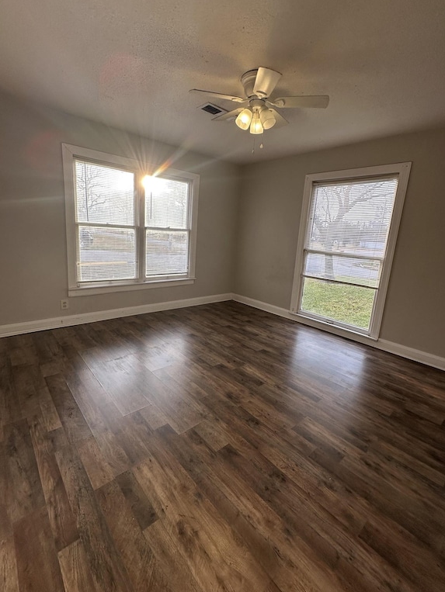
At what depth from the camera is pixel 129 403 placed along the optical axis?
7.00 ft

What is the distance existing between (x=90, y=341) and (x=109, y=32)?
9.37 ft

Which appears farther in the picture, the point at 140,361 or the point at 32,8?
the point at 140,361

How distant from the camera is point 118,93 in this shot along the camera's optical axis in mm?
2435

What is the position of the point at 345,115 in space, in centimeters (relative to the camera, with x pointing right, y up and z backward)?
(126, 184, -251)

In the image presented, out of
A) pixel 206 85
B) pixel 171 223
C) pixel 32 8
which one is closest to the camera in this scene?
pixel 32 8

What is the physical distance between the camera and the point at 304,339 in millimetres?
3579

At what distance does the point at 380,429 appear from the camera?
2.00 meters

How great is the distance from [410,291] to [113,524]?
3480mm

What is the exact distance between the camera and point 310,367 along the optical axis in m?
2.84

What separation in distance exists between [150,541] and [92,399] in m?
1.20

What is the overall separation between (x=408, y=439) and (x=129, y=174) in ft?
13.9

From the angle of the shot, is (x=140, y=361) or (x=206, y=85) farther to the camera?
(x=140, y=361)

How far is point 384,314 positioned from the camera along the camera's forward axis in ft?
10.8

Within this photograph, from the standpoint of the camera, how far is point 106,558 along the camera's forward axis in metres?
1.17

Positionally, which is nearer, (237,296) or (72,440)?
(72,440)

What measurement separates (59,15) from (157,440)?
2.78m

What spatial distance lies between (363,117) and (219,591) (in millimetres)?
3646

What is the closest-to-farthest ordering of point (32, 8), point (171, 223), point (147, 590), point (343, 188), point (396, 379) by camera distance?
point (147, 590) < point (32, 8) < point (396, 379) < point (343, 188) < point (171, 223)

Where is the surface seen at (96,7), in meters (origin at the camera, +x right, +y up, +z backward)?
(-0.75, 1.73, -1.48)

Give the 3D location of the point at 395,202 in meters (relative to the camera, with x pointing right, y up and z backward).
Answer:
(2.11, 1.14, -3.04)

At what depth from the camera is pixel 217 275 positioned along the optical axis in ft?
16.7

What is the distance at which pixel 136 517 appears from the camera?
1335 millimetres
